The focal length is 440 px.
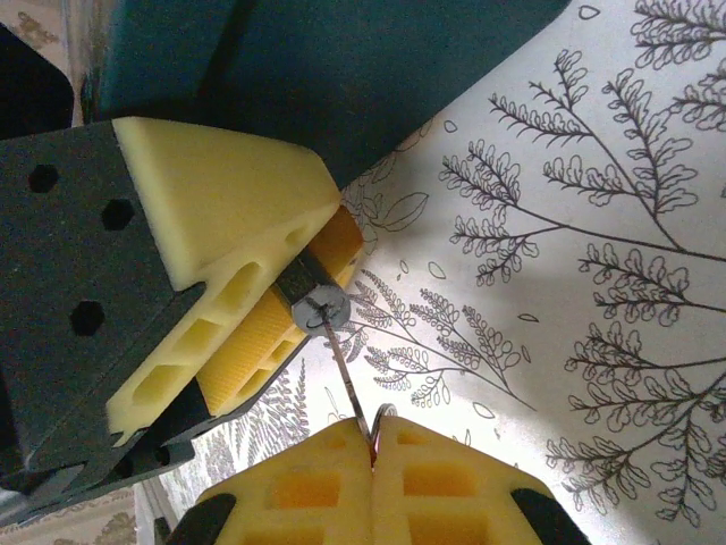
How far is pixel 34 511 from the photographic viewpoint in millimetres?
81

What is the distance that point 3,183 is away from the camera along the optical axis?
0.243ft

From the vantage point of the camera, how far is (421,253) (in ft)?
0.40

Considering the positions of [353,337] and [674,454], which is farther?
[353,337]

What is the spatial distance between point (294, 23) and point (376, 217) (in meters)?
0.07

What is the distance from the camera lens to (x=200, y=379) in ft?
0.38

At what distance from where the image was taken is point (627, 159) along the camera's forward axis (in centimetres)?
7.8

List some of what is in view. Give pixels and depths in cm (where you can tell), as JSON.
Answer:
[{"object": "floral bench", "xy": [590, 227], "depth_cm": 8.4}, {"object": "key", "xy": [344, 375]}, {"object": "padlock", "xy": [304, 278], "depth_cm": 9.3}]

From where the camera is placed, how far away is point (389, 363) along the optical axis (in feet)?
0.45

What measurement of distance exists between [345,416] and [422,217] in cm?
8.1

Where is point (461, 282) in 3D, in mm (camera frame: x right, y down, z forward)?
(24, 3, 111)

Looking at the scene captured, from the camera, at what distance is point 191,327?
0.08 m

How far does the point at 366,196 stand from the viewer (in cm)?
14.2

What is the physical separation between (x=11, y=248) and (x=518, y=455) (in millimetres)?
107

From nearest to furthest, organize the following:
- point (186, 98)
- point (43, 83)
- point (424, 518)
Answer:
point (424, 518), point (186, 98), point (43, 83)

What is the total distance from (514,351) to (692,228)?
43 millimetres

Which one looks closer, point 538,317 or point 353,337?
point 538,317

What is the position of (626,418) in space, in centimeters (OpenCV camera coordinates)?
(4.8, 2.7, 8.0)
